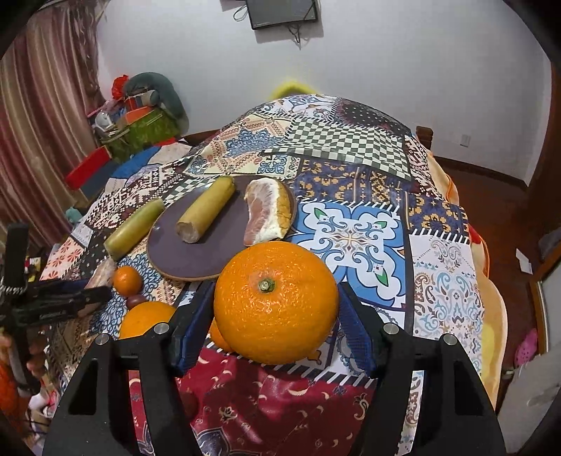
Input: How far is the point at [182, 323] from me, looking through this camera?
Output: about 7.6 centimetres
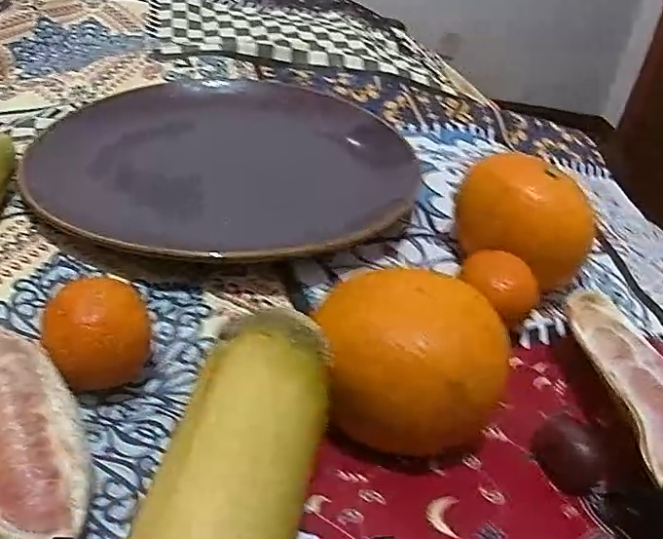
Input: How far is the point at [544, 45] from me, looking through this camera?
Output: about 194.8 centimetres
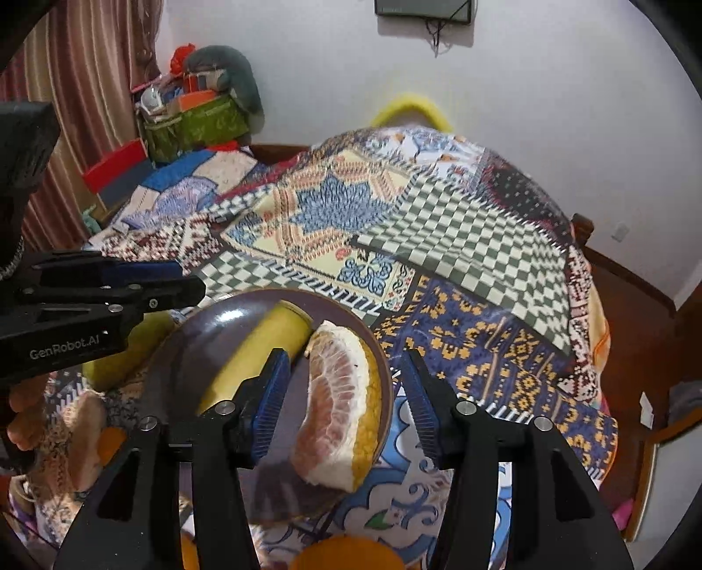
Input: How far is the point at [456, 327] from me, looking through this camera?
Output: about 23.3 centimetres
